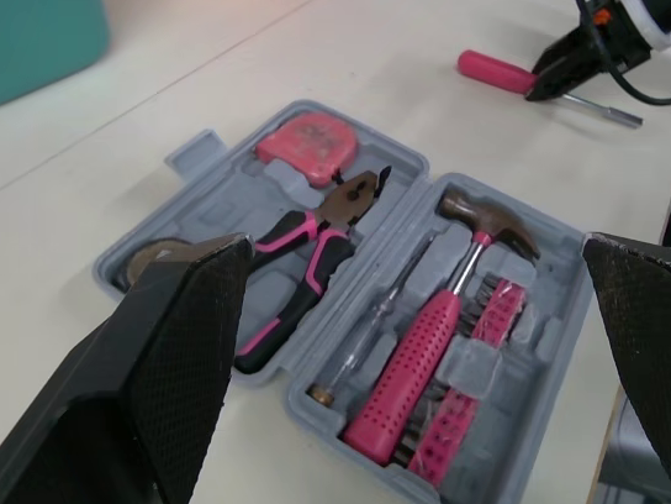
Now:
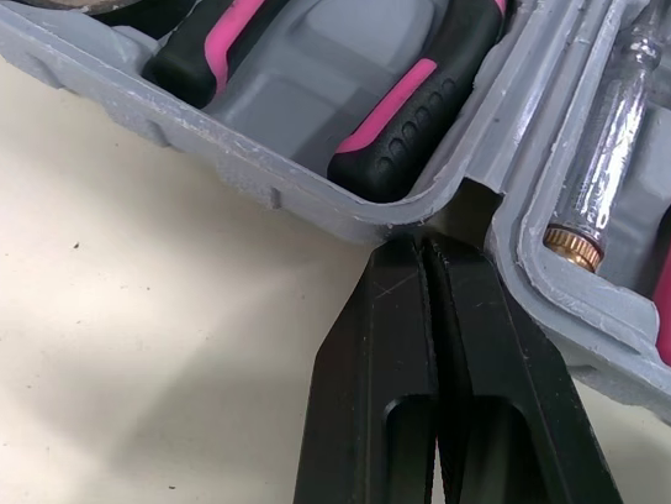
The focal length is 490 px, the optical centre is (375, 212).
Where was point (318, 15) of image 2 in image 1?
[247, 293]
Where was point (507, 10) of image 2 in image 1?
[319, 293]
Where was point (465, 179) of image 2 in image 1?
[279, 366]
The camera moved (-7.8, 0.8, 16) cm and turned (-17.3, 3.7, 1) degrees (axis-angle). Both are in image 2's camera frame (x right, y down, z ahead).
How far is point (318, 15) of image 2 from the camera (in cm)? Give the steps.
Match in image 1: (247, 293)
Lens distortion: small
Corrected for the turn = (247, 293) rotated by (17.3, -3.7, -1) degrees = (213, 147)
Shift in y = 147 − 15 = 132 px
Pixels from centre = 147 − 212 = -65 px
Depth = (focal length × move down − pixels from centre × move ahead) / shift = (490 × 0.8 − (-65) × 16) / 132 = (392 − (-1040)) / 132 = 1432 / 132 = 10.8 cm
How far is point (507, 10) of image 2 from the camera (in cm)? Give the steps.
Match in image 1: (319, 293)
Lens distortion: small
Corrected for the turn = (319, 293) rotated by (17.3, -3.7, -1) degrees = (287, 145)
Shift in x = 287 − 507 = -220 px
Pixels from centre = 287 − 375 = -88 px
Depth = (focal length × move right − pixels from centre × move ahead) / shift = (490 × (-7.8) − (-88) × 16) / (-220) = (-3822 − (-1408)) / (-220) = -2414 / (-220) = 11.0 cm
